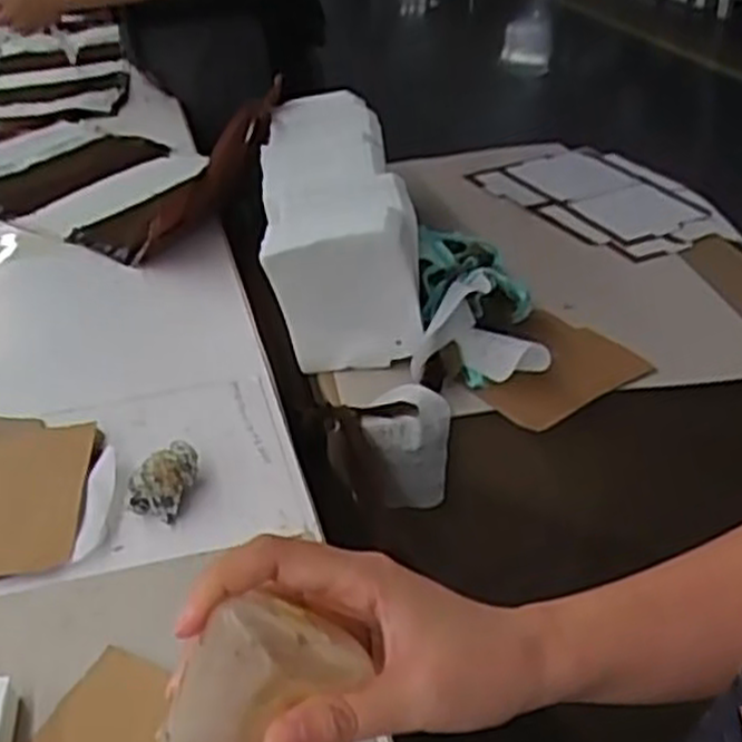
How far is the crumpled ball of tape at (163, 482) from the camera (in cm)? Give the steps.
Edges: (184, 440), (143, 515)
Physical size: about 5.6 cm
Apparent size = sqrt((184 - 143)^2 + (515 - 440)^2) = 85 px
Focal length: about 890 px
Depth = focal length * physical size / apparent size = 890 * 5.6 / 85 = 58.6 cm
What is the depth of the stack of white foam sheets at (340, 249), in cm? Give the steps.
Edges: (331, 92), (345, 370)
Physical size: about 25.8 cm
Apparent size = sqrt((345 - 331)^2 + (370 - 92)^2) = 278 px
Depth = focal length * physical size / apparent size = 890 * 25.8 / 278 = 82.6 cm
